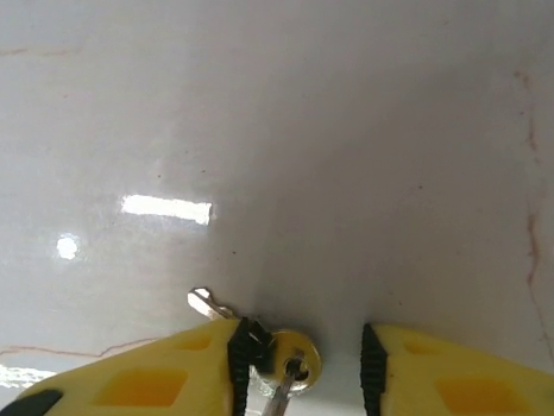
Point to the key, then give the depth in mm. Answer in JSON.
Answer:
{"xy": [285, 358], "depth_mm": 95}

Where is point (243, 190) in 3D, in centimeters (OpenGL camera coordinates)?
(-0.6, 0.3, -8.7)

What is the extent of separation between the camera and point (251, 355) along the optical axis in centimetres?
9.5

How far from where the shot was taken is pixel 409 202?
80 mm

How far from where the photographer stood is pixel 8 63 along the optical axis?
0.089m

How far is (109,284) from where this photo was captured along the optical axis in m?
0.102

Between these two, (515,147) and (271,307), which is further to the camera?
(271,307)

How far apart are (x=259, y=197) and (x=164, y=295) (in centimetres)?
3.1

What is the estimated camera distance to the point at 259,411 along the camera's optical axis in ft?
0.346

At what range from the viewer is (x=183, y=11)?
7.7cm

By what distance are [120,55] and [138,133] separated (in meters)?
0.014

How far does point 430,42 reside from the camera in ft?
0.230

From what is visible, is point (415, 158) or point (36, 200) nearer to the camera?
point (415, 158)

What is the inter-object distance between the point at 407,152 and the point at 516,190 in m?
0.019

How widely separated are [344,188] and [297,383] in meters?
0.041

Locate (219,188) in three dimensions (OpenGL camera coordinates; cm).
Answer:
(-1.1, 0.4, -8.8)

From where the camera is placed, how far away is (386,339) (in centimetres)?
8.2
